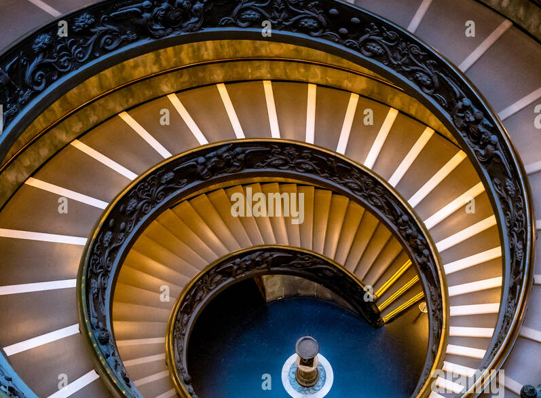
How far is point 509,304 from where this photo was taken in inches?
236

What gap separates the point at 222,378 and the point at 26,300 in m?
5.06

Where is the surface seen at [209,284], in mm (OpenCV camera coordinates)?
(-1095, 1535, 10005)

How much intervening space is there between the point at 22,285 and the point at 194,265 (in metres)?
3.49

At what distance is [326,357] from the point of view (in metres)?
11.2

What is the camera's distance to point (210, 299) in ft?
34.1

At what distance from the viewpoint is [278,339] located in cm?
1144

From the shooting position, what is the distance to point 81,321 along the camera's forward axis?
19.8 feet

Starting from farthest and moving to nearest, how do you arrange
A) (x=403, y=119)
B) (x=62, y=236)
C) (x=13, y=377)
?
(x=403, y=119) > (x=62, y=236) > (x=13, y=377)

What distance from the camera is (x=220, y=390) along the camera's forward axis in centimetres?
1065

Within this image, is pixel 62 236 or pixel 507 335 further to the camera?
pixel 62 236

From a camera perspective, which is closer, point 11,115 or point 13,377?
point 13,377

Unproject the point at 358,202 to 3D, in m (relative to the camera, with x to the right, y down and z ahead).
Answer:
(1.46, 0.06, 9.38)

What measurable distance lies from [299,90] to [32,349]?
5962mm

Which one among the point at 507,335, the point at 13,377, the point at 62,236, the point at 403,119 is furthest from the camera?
the point at 403,119

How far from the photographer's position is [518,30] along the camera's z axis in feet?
25.7

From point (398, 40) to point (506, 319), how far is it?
369 centimetres

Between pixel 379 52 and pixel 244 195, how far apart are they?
12.5 feet

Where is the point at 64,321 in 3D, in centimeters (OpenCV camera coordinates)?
(-245, 146, 659)

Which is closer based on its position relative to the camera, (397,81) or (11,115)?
(11,115)

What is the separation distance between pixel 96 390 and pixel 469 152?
5.21 metres

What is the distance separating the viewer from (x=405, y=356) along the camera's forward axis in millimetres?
10802

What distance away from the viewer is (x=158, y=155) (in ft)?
28.7
